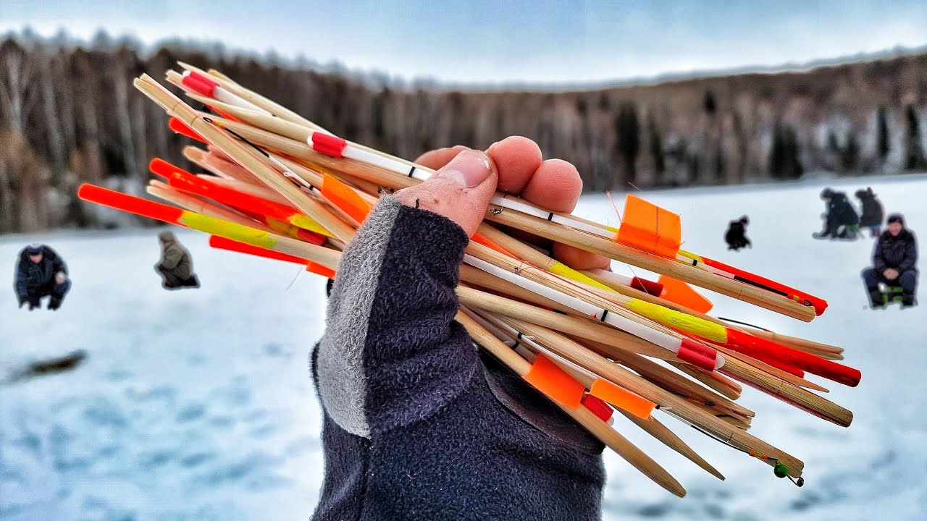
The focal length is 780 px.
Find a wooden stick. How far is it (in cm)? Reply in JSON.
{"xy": [578, 412], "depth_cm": 29.1}
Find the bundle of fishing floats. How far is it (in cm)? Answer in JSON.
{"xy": [507, 280], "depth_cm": 29.6}
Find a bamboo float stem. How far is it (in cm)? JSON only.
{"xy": [649, 260], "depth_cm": 28.8}
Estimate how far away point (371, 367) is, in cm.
23.4
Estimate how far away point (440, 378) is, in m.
0.244
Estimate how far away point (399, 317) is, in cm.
23.7
